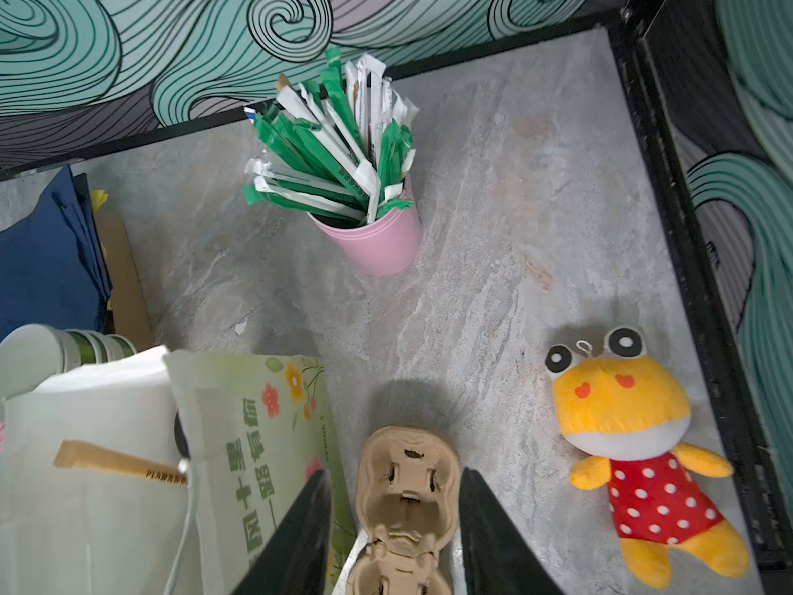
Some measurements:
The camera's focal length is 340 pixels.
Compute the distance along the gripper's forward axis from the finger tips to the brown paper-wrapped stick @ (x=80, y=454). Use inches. Around 3.2 in.
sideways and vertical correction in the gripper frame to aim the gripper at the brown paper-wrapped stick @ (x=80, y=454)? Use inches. 7.3 in left; 3.3 in down.
